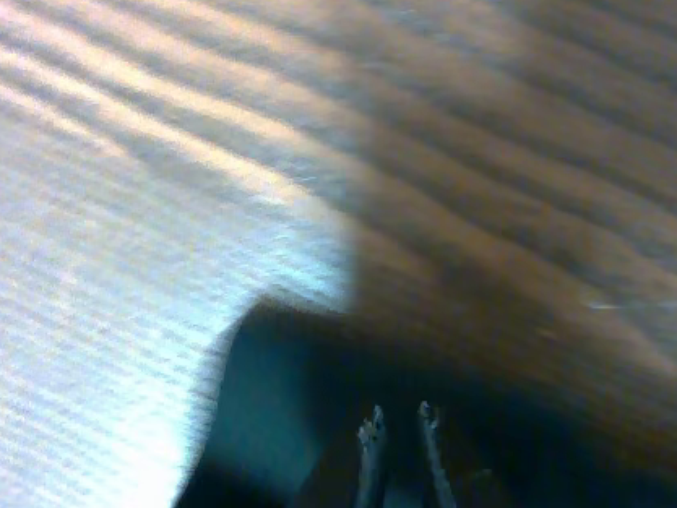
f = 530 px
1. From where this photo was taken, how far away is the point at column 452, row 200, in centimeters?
11.5 centimeters
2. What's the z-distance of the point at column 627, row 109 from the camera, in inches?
4.1 inches
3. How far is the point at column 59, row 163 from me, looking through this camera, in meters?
0.135 meters
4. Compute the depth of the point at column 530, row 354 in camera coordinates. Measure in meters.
0.116 meters
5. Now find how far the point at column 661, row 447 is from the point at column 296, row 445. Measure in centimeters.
8.5 centimeters
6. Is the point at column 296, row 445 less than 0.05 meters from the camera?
No
